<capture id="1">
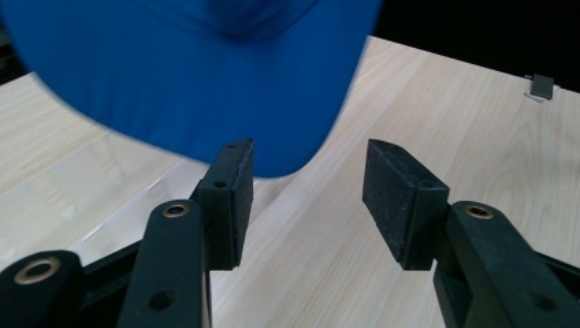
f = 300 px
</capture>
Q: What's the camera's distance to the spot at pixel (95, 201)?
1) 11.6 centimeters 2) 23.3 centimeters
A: 2
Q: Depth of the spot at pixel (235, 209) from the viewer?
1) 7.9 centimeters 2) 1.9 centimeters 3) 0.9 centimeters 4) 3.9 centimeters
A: 1
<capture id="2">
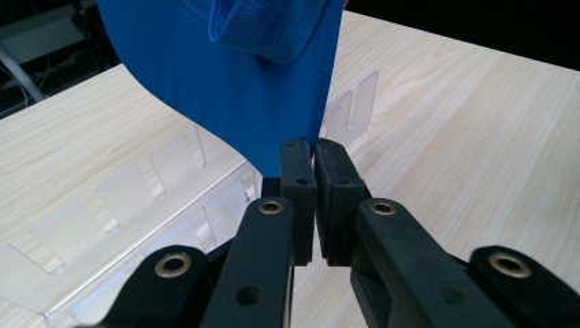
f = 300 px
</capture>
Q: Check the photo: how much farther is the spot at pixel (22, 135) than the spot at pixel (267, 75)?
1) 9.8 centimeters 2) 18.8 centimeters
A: 2
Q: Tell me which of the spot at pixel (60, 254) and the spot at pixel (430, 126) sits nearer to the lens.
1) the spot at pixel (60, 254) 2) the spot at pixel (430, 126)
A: 1
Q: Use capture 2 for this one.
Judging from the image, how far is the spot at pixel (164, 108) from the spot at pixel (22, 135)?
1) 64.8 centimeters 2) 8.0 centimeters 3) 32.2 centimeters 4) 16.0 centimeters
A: 4
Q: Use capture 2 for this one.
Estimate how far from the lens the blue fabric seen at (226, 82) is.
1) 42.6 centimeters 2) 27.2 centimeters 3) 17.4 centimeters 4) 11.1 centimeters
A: 3
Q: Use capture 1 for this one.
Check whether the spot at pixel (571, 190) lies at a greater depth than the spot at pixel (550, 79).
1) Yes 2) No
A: 2
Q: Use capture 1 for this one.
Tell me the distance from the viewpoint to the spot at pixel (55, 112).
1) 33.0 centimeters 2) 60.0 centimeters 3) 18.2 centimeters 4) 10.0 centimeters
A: 1
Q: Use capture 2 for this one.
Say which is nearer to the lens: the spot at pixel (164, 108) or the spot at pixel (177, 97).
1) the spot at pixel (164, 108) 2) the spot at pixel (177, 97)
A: 2
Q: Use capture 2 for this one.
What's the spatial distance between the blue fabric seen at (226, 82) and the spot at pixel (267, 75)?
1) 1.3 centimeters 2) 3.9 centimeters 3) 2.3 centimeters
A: 2
